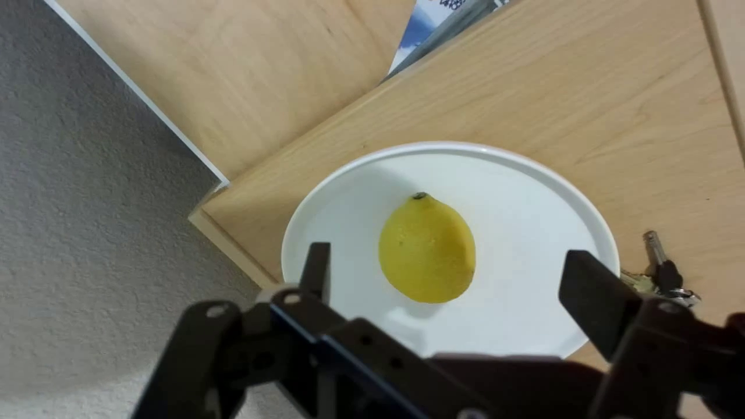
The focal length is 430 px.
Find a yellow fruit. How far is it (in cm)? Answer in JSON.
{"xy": [426, 249], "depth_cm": 28.3}
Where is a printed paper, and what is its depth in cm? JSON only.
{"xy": [422, 29], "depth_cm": 28.6}
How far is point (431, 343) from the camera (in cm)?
39.5
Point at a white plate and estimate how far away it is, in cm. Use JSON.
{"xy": [542, 226], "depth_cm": 30.9}
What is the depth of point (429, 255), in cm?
28.4
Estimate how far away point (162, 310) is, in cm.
43.0
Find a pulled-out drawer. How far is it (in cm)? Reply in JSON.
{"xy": [262, 75], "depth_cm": 32.6}
